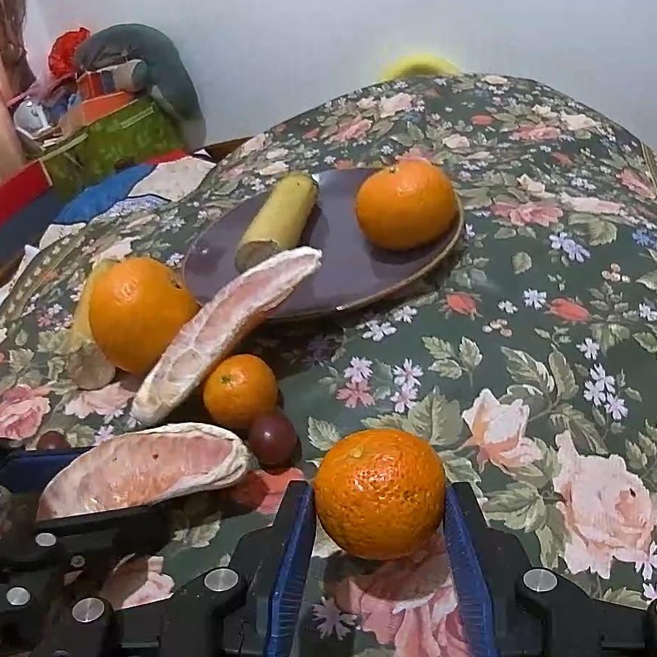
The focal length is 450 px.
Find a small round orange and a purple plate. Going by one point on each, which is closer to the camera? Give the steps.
Small round orange: at (378, 487), depth ≈ 10.7 cm
Purple plate: at (358, 274), depth ≈ 26.6 cm
Comparison: 10.7 < 26.6
Closer to the camera: small round orange
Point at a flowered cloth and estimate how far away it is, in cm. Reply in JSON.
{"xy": [587, 366], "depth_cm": 20.0}
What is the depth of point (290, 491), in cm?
11.2
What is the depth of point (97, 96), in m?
1.133
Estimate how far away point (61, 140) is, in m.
1.150
